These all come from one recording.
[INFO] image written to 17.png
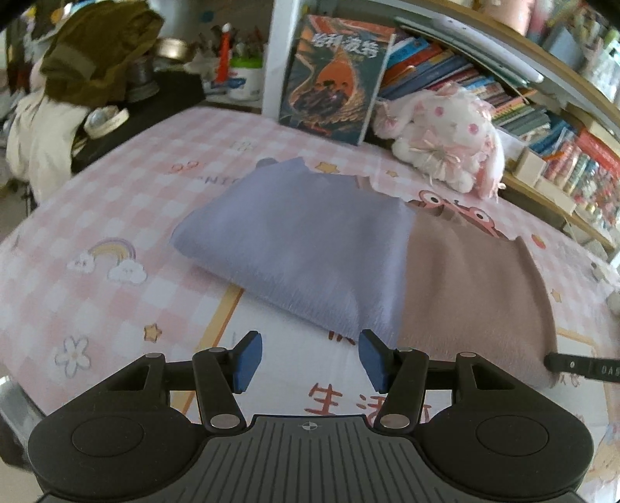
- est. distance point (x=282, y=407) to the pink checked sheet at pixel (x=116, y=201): 30.1 cm
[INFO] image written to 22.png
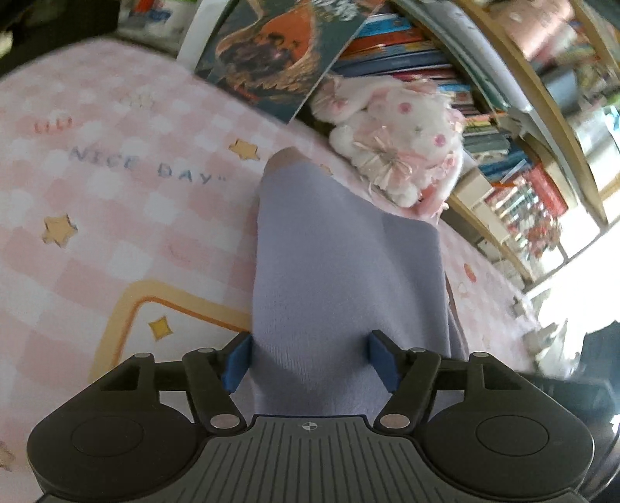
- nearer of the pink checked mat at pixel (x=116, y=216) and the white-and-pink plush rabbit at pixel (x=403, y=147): The pink checked mat
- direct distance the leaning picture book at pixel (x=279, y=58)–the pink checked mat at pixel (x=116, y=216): 28.0 cm
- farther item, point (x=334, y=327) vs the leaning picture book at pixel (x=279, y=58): The leaning picture book at pixel (x=279, y=58)
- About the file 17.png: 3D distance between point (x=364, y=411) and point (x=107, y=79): 63.3 cm
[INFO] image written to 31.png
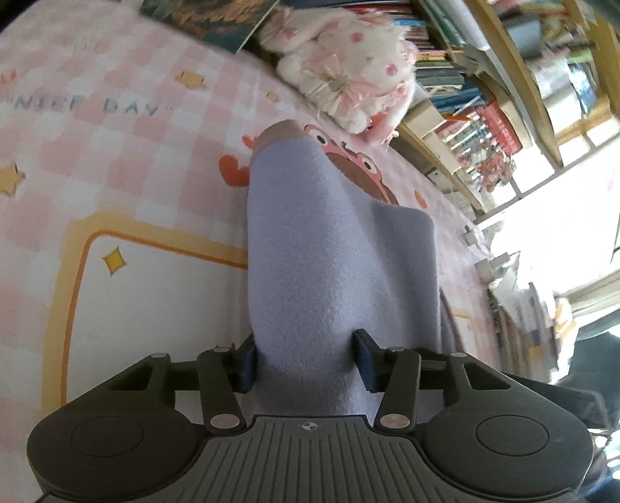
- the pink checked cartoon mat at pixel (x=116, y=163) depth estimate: 14.8 cm
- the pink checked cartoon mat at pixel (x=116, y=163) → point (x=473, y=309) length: 51.9 cm
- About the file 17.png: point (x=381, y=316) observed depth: 21.7 cm
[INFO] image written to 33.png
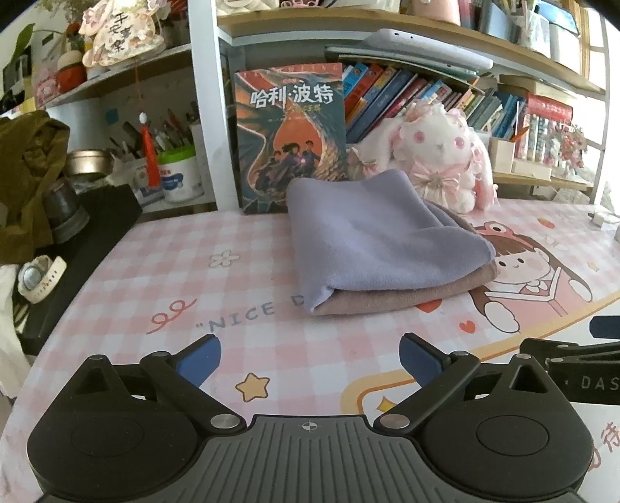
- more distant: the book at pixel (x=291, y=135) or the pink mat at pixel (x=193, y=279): The book
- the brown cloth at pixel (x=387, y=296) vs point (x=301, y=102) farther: Point (x=301, y=102)
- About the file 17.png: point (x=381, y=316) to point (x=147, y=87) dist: 56.9 cm
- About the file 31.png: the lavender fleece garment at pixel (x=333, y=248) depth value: 14.4 cm
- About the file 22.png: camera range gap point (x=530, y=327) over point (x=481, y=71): 20.2 cm
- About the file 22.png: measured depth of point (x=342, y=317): 13.9 cm
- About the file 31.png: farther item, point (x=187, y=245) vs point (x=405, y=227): Point (x=405, y=227)
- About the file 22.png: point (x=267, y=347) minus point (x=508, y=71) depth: -14.1 cm
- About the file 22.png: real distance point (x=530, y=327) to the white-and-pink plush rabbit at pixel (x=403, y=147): 51.7 cm
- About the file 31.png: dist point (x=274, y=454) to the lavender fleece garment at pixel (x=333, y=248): 10.7 cm
